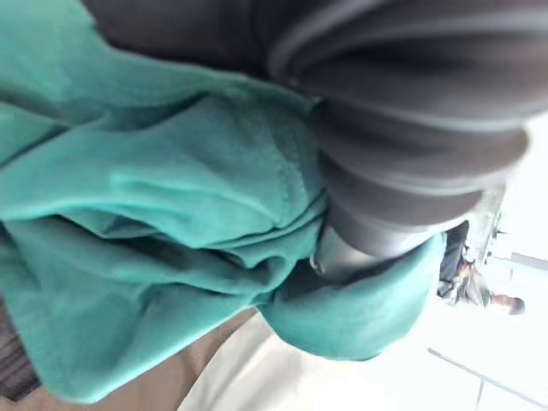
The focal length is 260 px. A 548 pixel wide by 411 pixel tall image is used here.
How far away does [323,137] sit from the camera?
62mm

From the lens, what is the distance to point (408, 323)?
0.08 meters

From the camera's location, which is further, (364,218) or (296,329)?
(296,329)

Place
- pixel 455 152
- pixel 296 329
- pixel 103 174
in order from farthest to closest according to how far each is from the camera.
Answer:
1. pixel 296 329
2. pixel 103 174
3. pixel 455 152

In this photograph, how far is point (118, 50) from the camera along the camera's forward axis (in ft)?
0.20

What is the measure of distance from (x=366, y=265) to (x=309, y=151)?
3.9 centimetres

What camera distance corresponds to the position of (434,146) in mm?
50

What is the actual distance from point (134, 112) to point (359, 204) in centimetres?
6.6

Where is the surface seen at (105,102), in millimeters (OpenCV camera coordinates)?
(-48, -31, 70)

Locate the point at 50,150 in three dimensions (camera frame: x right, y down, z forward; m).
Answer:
(-0.066, -0.019, 0.073)

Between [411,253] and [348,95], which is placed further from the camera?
[411,253]

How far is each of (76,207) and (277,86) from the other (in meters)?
0.07

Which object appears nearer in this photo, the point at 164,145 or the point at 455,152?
the point at 455,152

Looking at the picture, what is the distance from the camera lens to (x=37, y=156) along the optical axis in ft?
0.24

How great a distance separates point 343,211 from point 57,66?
3.25 inches

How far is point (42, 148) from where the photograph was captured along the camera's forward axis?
0.07 meters

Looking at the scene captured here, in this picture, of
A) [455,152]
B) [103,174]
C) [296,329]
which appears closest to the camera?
[455,152]

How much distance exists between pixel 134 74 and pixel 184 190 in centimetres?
3.2

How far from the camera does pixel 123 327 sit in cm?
8.4

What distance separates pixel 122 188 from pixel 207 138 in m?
0.03

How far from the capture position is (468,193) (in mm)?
55

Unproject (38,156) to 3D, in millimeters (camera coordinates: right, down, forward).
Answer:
(-69, -17, 73)

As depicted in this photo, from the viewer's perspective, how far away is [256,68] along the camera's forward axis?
0.07 metres
